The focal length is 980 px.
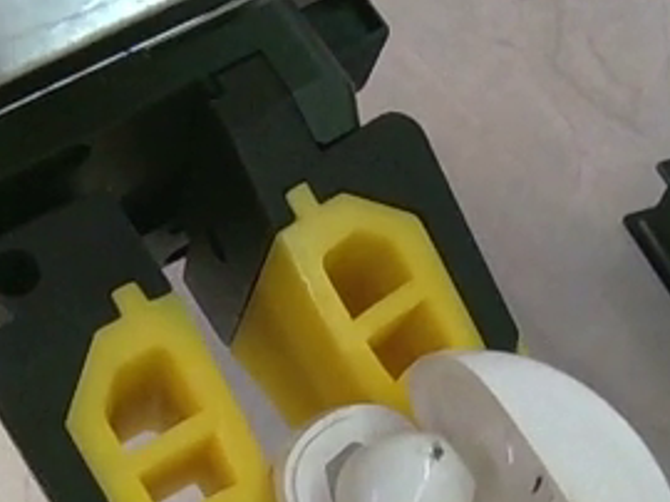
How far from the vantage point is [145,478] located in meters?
0.115

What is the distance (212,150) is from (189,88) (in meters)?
0.010

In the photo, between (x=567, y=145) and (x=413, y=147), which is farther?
(x=567, y=145)

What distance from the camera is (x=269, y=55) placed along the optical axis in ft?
0.414

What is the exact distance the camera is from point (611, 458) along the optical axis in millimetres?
112

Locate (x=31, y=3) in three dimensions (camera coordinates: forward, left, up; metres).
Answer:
(0.059, 0.018, 0.015)

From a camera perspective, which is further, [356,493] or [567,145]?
[567,145]

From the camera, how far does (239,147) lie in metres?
0.123

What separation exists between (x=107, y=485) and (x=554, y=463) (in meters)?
0.052

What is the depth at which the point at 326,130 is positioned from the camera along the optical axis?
0.415 ft

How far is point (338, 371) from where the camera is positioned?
0.130 m

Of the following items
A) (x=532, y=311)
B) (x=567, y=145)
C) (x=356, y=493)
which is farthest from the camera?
(x=567, y=145)

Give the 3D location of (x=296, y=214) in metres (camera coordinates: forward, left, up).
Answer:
(0.124, 0.005, 0.004)

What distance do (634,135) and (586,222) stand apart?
6.6 cm

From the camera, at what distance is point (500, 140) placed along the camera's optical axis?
0.490m

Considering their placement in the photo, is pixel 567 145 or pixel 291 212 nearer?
pixel 291 212

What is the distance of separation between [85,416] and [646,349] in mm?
360

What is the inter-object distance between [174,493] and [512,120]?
1.299ft

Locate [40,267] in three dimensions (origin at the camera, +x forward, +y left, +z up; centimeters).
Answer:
(11.4, 3.5, -0.2)

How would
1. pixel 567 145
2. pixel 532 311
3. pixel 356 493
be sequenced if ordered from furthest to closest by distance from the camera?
pixel 567 145, pixel 532 311, pixel 356 493

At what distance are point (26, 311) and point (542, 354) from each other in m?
0.336

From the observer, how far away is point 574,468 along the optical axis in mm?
110

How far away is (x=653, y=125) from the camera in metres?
0.509
